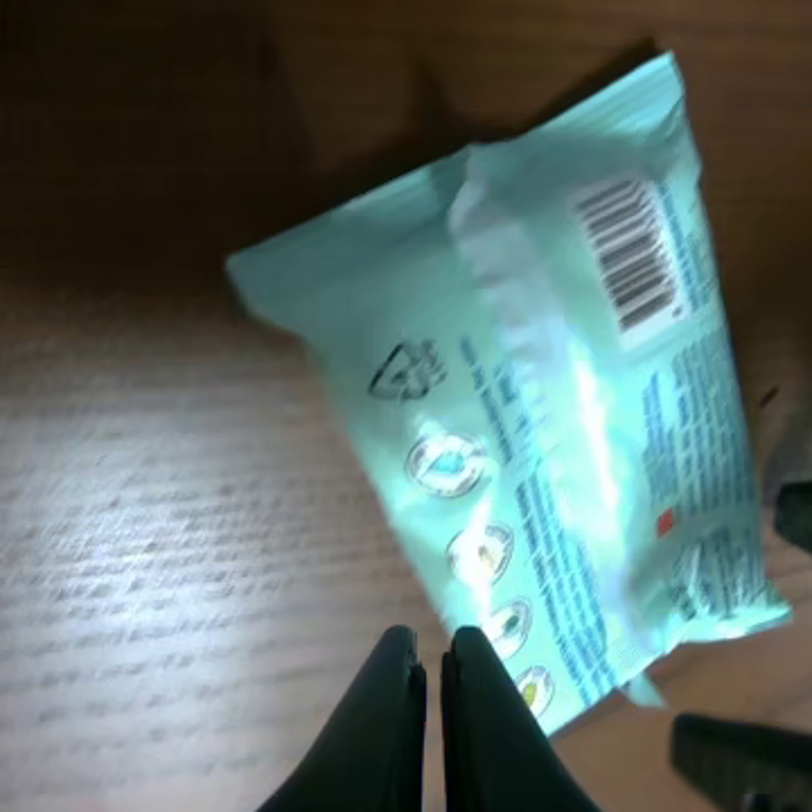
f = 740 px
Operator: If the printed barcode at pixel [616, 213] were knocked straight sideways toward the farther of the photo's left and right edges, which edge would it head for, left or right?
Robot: left
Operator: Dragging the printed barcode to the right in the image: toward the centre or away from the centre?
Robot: away from the centre
